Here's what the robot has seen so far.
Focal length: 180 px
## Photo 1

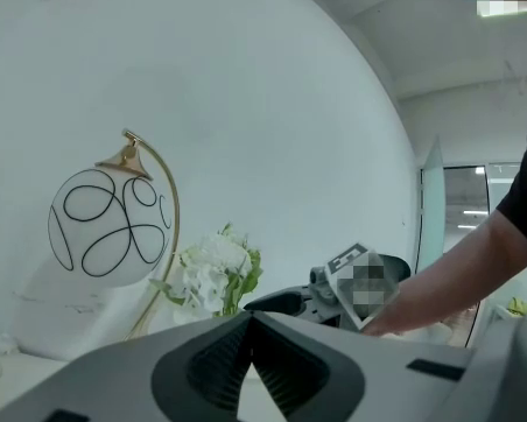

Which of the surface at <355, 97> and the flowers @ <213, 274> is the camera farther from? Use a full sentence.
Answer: Looking at the surface at <355, 97> and the flowers @ <213, 274>, the one further back is the surface at <355, 97>.
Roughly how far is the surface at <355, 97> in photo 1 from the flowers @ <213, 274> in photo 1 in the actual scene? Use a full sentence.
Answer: The distance separating the surface at <355, 97> in photo 1 and the flowers @ <213, 274> in photo 1 is roughly 107.9 cm.
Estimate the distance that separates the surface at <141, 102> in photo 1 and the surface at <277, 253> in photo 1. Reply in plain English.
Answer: Straight-line distance, the surface at <141, 102> in photo 1 to the surface at <277, 253> in photo 1: 45.2 cm.
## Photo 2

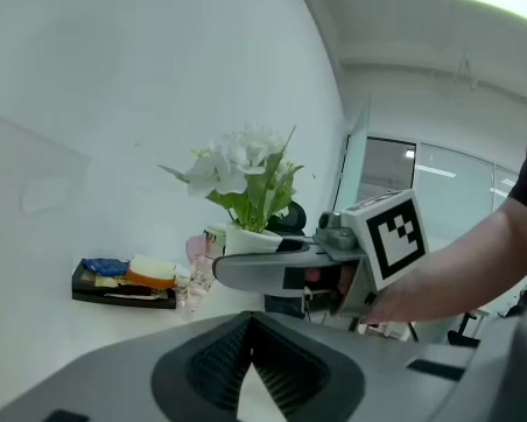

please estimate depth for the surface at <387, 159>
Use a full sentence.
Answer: Looking through the camera, the surface at <387, 159> is about 208.0 cm away.
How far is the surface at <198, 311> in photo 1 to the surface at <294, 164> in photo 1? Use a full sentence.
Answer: The distance separating the surface at <198, 311> in photo 1 and the surface at <294, 164> in photo 1 is roughly 45.2 cm.
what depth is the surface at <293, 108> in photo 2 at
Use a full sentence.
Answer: The surface at <293, 108> in photo 2 lies at roughly 95.3 cm from the camera.
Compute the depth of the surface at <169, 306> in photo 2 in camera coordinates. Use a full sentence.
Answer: The depth at the surface at <169, 306> in photo 2 is 27.6 cm.
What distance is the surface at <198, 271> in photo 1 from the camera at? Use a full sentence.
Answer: The surface at <198, 271> in photo 1 has a depth from the camera of 15.6 cm.
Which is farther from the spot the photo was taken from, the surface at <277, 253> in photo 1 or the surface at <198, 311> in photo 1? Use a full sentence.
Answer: Comparing the surface at <198, 311> in photo 1 and the surface at <277, 253> in photo 1, the more distant object is the surface at <277, 253> in photo 1.
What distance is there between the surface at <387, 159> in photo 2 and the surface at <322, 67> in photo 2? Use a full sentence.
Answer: The surface at <387, 159> in photo 2 and the surface at <322, 67> in photo 2 sit about 151.5 cm from each other.
